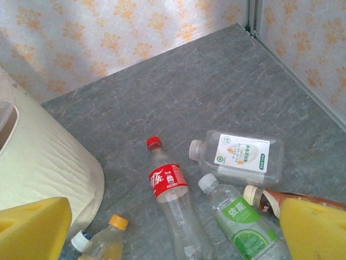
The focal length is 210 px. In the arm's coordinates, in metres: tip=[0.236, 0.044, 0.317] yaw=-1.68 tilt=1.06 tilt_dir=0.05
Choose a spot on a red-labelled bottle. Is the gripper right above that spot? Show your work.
Red-labelled bottle: at (170, 189)
Going straight down, the gripper lands at: (226, 251)
Gap right in the picture: about -0.077 m
Gap up in the picture: about 0.089 m
Picture right, in the arm's axes = (cos(yaw), sin(yaw)) = (cos(-1.68), sin(-1.68)) = (-0.109, -0.994)
Picture up, in the arm's axes = (-sin(yaw), cos(yaw)) = (0.994, -0.109)
Move = gap right * picture right + gap up * picture up = -0.077 * (-0.109, -0.994) + 0.089 * (0.994, -0.109) = (0.097, 0.067) m
New position = tip + move = (0.236, 0.044) + (0.097, 0.067) = (0.333, 0.111) m
Length of the move = sqrt(0.097^2 + 0.067^2) = 0.118 m
Lined up (within 0.02 m)? 0.118 >= 0.02, so no
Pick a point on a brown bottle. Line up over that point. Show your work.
Brown bottle: at (265, 198)
Going straight down, the gripper lands at: (226, 251)
Gap right in the picture: about 0.072 m
Gap up in the picture: about 0.071 m
Picture right, in the arm's axes = (cos(yaw), sin(yaw)) = (cos(-1.68), sin(-1.68)) = (-0.109, -0.994)
Picture up, in the arm's axes = (-sin(yaw), cos(yaw)) = (0.994, -0.109)
Move = gap right * picture right + gap up * picture up = 0.072 * (-0.109, -0.994) + 0.071 * (0.994, -0.109) = (0.063, -0.079) m
New position = tip + move = (0.236, 0.044) + (0.063, -0.079) = (0.299, -0.035) m
Length of the move = sqrt(0.063^2 + (-0.079)^2) = 0.101 m
Lined up to begin with (within 0.02 m)? 0.101 >= 0.02, so no
